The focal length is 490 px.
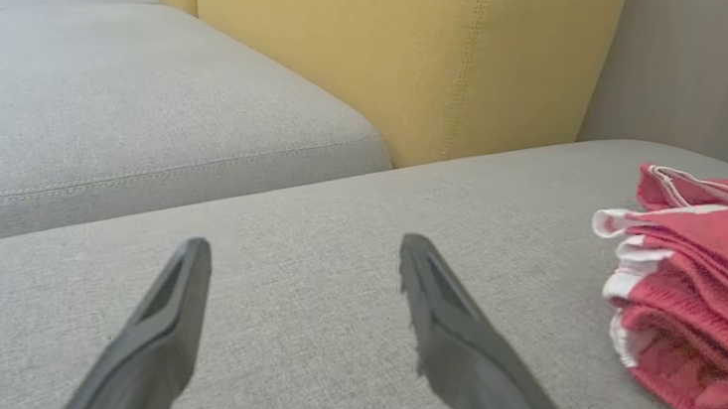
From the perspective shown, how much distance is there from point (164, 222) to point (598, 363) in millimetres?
296

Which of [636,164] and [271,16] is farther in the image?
[271,16]

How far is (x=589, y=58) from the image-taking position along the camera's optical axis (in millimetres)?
733

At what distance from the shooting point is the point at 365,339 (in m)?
0.257

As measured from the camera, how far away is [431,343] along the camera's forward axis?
3.39 inches

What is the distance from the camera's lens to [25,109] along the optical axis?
1.798 ft

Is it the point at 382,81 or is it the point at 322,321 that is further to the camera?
the point at 382,81

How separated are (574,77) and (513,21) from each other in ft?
0.553

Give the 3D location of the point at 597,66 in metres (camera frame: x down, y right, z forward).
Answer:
(-0.205, 0.341, 0.758)

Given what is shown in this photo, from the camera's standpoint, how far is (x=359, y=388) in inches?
9.02

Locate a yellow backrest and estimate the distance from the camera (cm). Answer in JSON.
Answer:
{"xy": [411, 0], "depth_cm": 66.8}

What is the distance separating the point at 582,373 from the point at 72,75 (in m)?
0.711

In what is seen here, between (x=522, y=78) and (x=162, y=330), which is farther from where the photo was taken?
(x=522, y=78)

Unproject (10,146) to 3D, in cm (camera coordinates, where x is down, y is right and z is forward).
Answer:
(-6.4, -38.1, 47.7)

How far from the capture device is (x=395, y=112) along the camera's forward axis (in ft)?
2.394

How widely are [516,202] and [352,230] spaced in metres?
0.153

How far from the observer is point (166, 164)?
0.516m

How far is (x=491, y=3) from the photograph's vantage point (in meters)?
0.606
